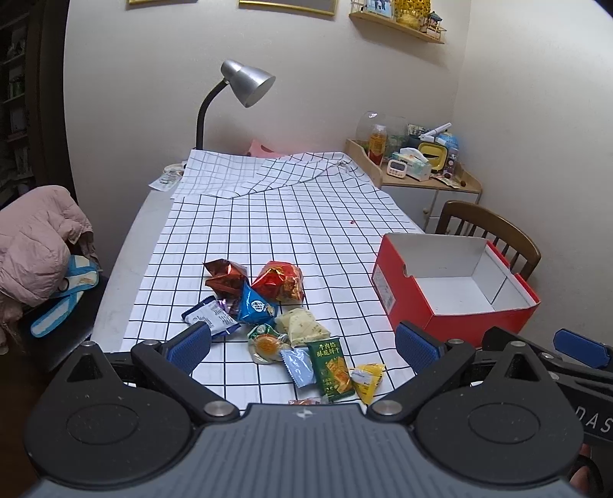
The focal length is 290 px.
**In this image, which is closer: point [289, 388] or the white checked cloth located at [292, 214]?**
point [289, 388]

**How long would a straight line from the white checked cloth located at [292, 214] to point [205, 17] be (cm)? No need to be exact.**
roughly 88 centimetres

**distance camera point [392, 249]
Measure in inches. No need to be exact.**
roughly 19 inches

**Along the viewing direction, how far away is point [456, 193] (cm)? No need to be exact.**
roughly 114 centimetres

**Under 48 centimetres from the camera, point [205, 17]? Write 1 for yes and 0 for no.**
0

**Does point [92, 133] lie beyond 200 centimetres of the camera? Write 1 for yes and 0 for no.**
0

